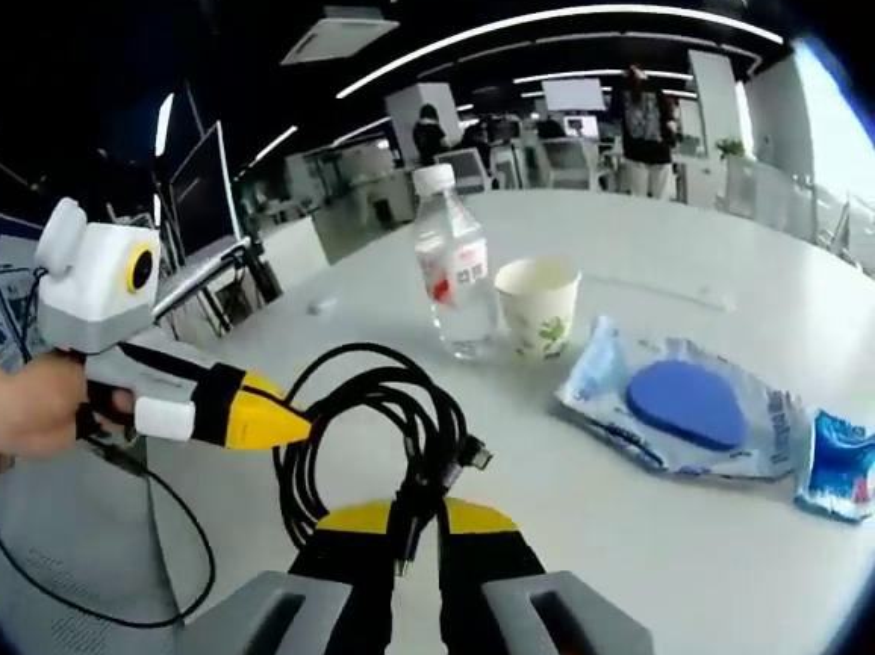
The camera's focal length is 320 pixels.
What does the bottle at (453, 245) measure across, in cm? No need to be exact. 6 centimeters
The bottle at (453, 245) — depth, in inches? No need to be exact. 9 inches
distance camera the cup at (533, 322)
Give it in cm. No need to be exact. 23 centimeters
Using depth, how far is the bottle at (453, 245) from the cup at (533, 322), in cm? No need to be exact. 9 centimeters
